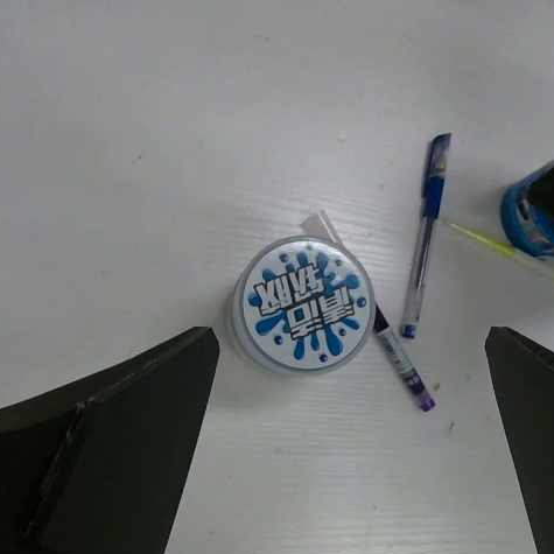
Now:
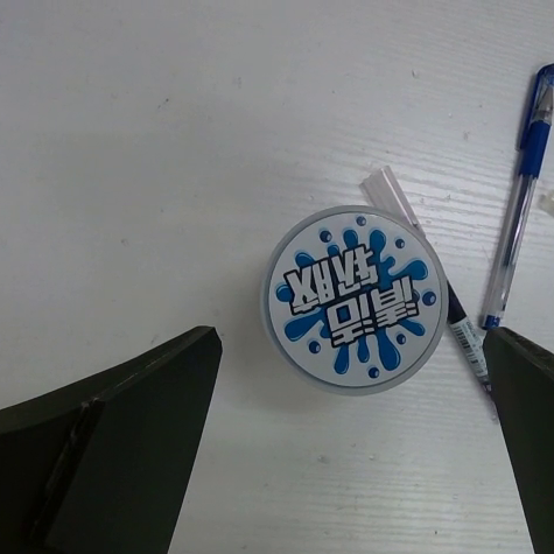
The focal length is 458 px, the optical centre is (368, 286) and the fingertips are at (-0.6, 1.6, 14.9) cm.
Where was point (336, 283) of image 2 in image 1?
[293, 292]
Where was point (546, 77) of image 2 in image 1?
[439, 144]
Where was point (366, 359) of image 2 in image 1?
[317, 348]
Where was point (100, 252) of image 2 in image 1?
[81, 280]
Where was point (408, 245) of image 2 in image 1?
[345, 264]
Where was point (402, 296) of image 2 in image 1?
[342, 301]
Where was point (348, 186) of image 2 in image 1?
[291, 225]
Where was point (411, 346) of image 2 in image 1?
[350, 338]
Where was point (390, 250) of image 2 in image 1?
[331, 267]
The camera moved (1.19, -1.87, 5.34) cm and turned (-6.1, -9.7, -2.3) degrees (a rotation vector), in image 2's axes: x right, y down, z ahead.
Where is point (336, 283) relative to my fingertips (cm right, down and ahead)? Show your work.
In image 1: (293, 292)
Lens distortion: small
With the camera's turn undone = (293, 292) rotated by (6.1, 9.7, 2.3) degrees = (372, 242)
Shift in y = 242 − 283 = -41 px
Pixels from centre = 242 − 286 = -44 px
Depth = (focal length × move down − pixels from centre × move ahead) ÷ shift = (458 × (-1.87) − (-44) × 5.34) ÷ (-41) = (-856.46 − (-234.96)) ÷ (-41) = -621.5 ÷ (-41) = 15.2 cm
Right of the camera = (x − centre x) × depth ÷ focal length = (336 − 368) × 15.2 ÷ 458 = -1.1 cm
Down from the camera = (y − centre y) × depth ÷ focal length = (283 − 286) × 15.2 ÷ 458 = -0.1 cm
Offset = (right, down, depth) − fingertips = (-1.1, -0.1, 15.2) − (-0.6, 1.6, 14.9) = (-0.5, -1.7, 0.3) cm
Between the fingers? maybe
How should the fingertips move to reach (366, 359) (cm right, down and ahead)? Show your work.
In image 1: (317, 348)
Lens distortion: small
With the camera's turn undone = (317, 348) rotated by (6.1, 9.7, 2.3) degrees = (393, 298)
Shift in y = 298 − 359 = -61 px
Pixels from centre = 298 − 286 = 12 px
Depth = (focal length × move down − pixels from centre × move ahead) ÷ shift = (458 × (-1.87) − 12 × 5.34) ÷ (-61) = (-856.46 − 64.08) ÷ (-61) = -920.54 ÷ (-61) = 15.1 cm
Right of the camera = (x − centre x) × depth ÷ focal length = (366 − 368) × 15.1 ÷ 458 = -0.1 cm
Down from the camera = (y − centre y) × depth ÷ focal length = (359 − 286) × 15.1 ÷ 458 = 2.4 cm
Offset = (right, down, depth) − fingertips = (-0.1, 2.4, 15.1) − (-0.6, 1.6, 14.9) = (0.5, 0.8, 0.2) cm
Between the fingers? yes
